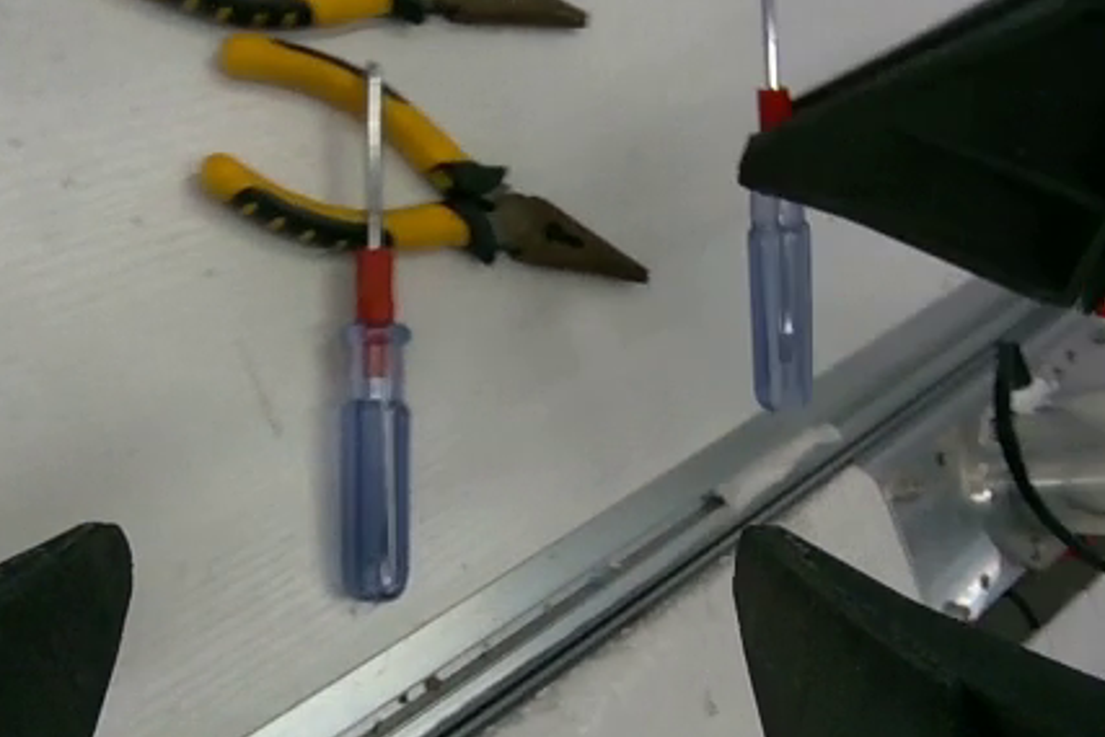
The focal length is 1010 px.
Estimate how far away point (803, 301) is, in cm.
25.9
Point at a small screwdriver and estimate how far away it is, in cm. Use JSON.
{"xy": [376, 415], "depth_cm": 29.1}
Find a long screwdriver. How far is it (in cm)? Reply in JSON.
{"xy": [780, 234], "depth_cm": 25.2}
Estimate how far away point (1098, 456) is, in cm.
41.5
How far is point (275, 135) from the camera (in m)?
0.299
